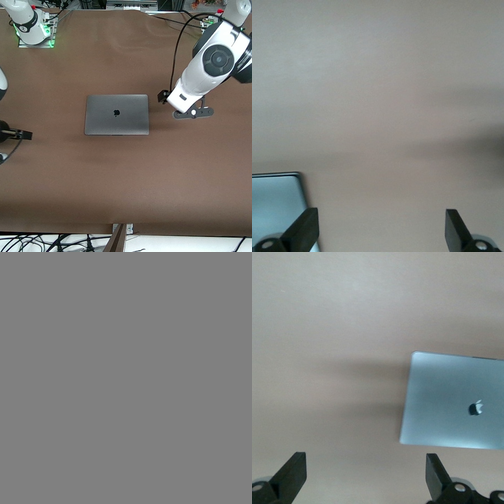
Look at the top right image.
Q1. The gripper must shift which way to line up with the laptop @ <257, 204>, left or right? Tell me briefly.
A1. left

Q2. Is the laptop @ <257, 204> beyond where the jaws end up after a 60 cm advance along their pointing direction?
A2. No.

